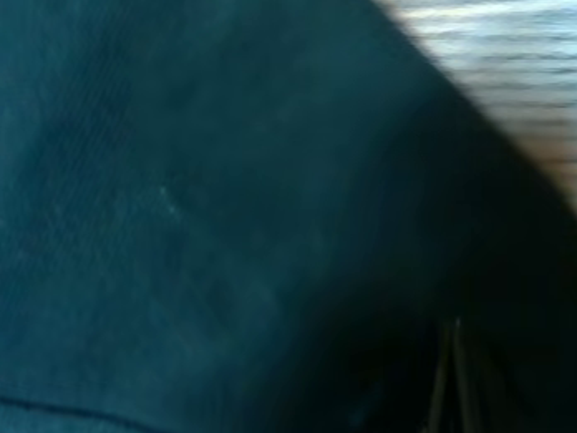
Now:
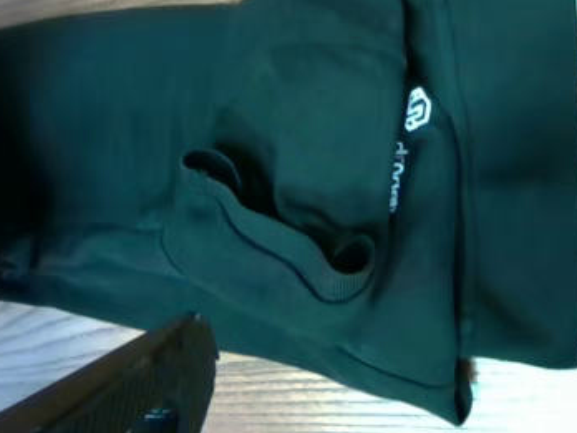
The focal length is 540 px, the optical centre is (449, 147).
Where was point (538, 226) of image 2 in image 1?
out of view
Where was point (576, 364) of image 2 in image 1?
out of view
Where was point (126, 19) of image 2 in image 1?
out of view
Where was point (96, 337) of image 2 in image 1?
out of view
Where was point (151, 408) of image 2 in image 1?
on the gripper
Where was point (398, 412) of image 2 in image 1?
out of view
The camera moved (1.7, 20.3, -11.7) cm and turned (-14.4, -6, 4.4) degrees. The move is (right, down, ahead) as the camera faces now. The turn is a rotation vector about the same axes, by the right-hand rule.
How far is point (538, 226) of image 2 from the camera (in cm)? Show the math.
In image 1: out of view, so can't triangulate
Depth by eye ≈ 27.0 cm
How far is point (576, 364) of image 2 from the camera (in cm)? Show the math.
In image 1: out of view, so can't triangulate
Depth by eye ≈ 28.4 cm
